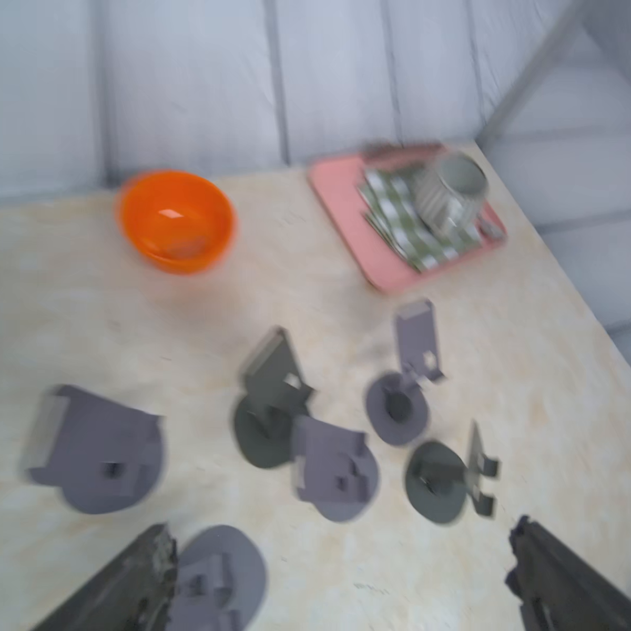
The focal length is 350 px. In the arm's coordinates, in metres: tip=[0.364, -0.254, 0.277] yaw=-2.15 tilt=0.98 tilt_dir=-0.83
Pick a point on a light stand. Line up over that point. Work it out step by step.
Light stand: at (216, 579)
Spot straight below the gripper: (235, 527)
Error right in the image ≈ -0.011 m
Error up in the image ≈ -0.037 m
Image right, in the arm's axes = (cos(yaw), sin(yaw)) = (cos(-2.15), sin(-2.15)) = (-0.547, -0.837)
Image up, in the arm's axes = (-sin(yaw), cos(yaw)) = (0.837, -0.547)
Move = error right · image right + error up · image up = -0.011 · (-0.547, -0.837) + (-0.037) · (0.837, -0.547) = (-0.025, 0.029) m
Target = tip + move = (0.364, -0.254) + (-0.025, 0.029) = (0.339, -0.225) m
Length of the move = √((-0.025)² + 0.029²) = 0.038 m
Lined up already (within 0.02 m)? 0.038 ≥ 0.02, so no
